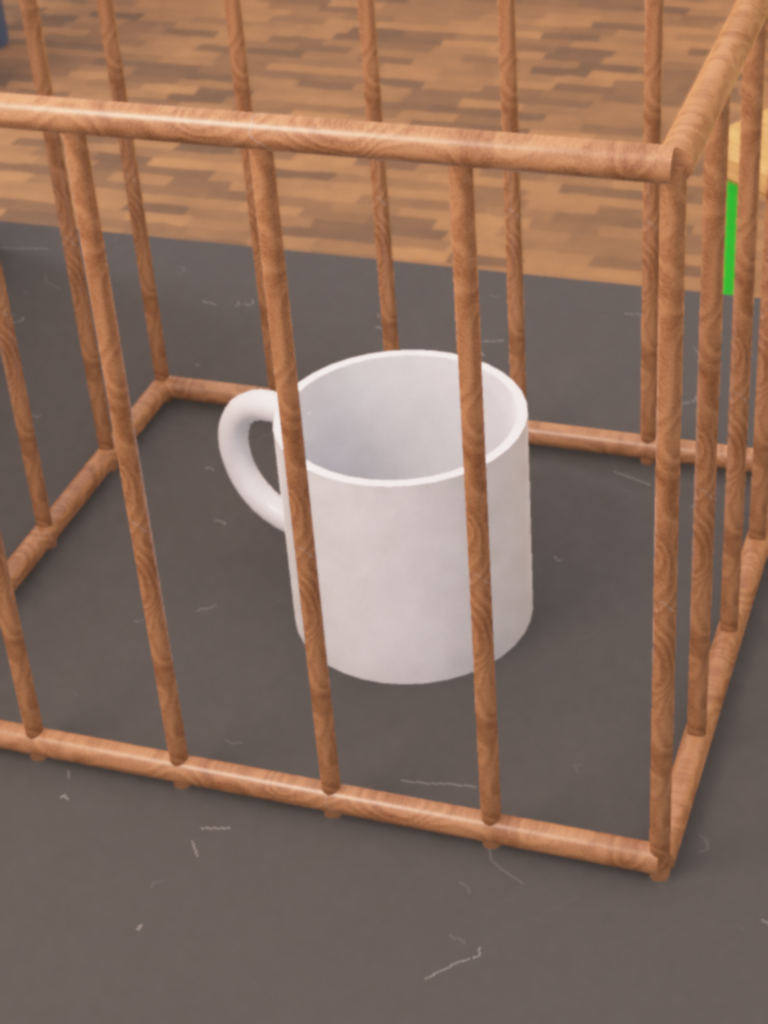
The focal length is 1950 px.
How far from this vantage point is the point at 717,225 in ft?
1.57

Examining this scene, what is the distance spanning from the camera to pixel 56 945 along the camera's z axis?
0.53 metres

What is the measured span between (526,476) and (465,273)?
0.542 ft

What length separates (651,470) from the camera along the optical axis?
70.5cm

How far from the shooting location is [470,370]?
46.4cm

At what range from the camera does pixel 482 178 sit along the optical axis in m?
2.75

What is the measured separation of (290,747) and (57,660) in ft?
0.30

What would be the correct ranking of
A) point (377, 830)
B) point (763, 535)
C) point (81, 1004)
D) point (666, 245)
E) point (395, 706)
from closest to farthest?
point (666, 245) → point (81, 1004) → point (377, 830) → point (395, 706) → point (763, 535)

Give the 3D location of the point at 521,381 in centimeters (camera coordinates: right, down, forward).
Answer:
(5.0, -4.7, 70.6)

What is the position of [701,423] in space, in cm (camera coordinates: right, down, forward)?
(8.3, -2.3, 51.1)

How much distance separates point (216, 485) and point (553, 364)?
5.81 inches

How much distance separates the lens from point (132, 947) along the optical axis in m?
0.53

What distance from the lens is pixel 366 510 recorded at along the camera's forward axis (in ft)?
1.90

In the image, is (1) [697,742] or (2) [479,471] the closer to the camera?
(2) [479,471]

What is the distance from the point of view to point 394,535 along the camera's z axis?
583 millimetres

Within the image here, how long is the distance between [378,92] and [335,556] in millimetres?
169

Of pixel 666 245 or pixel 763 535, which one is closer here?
pixel 666 245
